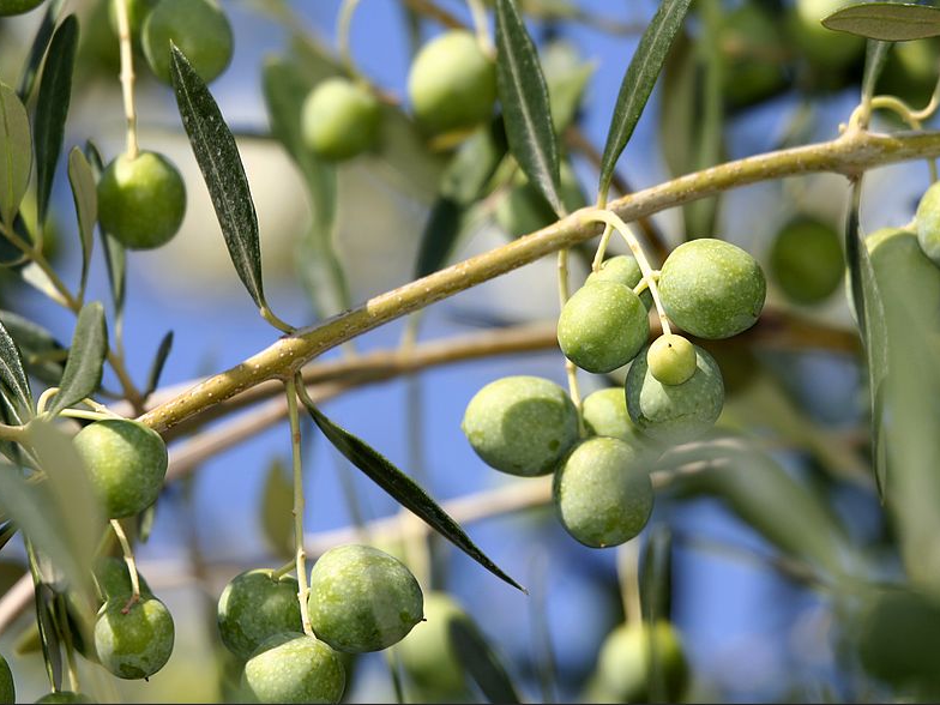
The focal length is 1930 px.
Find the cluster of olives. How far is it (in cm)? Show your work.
Location: (627, 411)
Opposite edges: (553, 486), (735, 246)
Apparent span = sqrt((735 - 553)^2 + (486 - 246)^2) = 301 px
Physical span: about 5.2 cm
Depth = focal length * physical span / apparent span = 1930 * 5.2 / 301 = 33.3 cm
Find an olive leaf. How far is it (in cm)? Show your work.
Location: (221, 174)
Opposite edges: (173, 44), (269, 315)
Apparent span = sqrt((269 - 173)^2 + (315 - 44)^2) = 288 px
Physical span: about 5.1 cm
Depth = focal length * physical span / apparent span = 1930 * 5.1 / 288 = 34.2 cm
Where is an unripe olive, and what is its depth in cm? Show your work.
Location: (522, 425)
Opposite edges: (462, 422), (578, 427)
Apparent span = sqrt((578 - 462)^2 + (427 - 422)^2) = 116 px
Physical span: about 2.1 cm
Depth = focal length * physical span / apparent span = 1930 * 2.1 / 116 = 34.9 cm
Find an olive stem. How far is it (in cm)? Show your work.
Location: (297, 502)
Opposite edges: (293, 378), (307, 634)
Apparent span = sqrt((307 - 293)^2 + (634 - 378)^2) = 256 px
Physical span: about 4.4 cm
Depth = focal length * physical span / apparent span = 1930 * 4.4 / 256 = 33.2 cm
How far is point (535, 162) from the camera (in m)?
0.387
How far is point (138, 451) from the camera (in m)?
0.312
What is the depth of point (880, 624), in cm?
29.3
